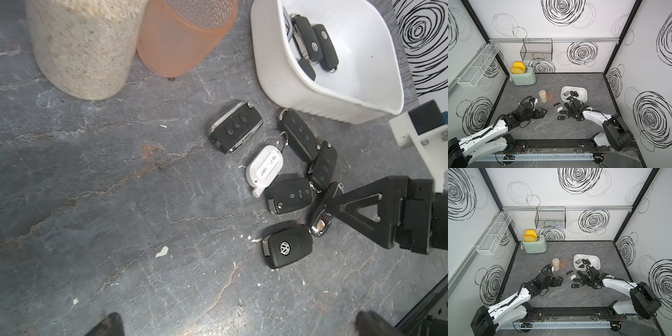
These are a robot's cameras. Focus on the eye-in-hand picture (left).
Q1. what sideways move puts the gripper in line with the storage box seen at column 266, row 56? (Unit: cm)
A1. That's 2.9 cm to the right.

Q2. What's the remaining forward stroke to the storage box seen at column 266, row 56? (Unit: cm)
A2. Around 23.3 cm to go.

